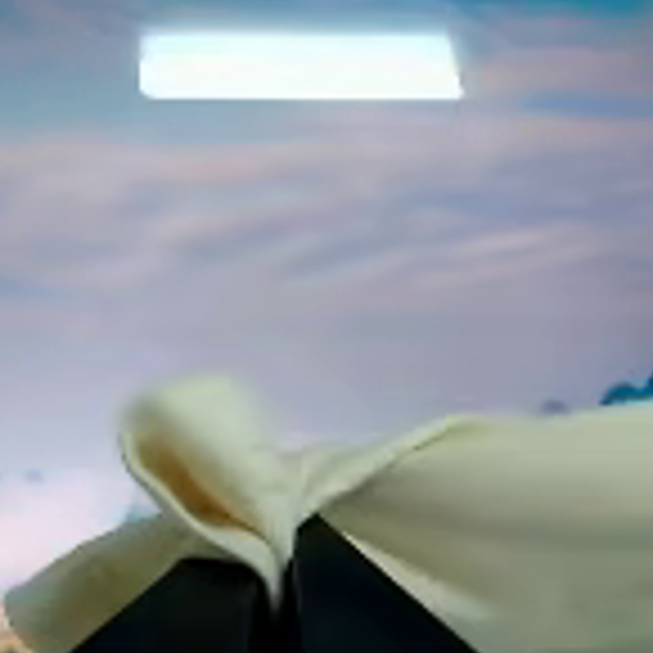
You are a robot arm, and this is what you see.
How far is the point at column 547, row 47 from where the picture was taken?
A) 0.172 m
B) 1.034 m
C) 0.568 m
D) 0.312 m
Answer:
B
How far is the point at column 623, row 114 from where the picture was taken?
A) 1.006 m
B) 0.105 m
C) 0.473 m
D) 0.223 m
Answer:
A
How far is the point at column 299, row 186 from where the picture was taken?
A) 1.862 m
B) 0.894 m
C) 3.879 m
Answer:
B
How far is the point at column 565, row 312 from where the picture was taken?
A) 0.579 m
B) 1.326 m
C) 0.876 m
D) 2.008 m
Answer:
C
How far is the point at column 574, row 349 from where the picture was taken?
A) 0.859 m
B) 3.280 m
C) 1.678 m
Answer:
A
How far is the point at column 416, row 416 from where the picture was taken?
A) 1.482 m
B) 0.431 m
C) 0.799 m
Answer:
C
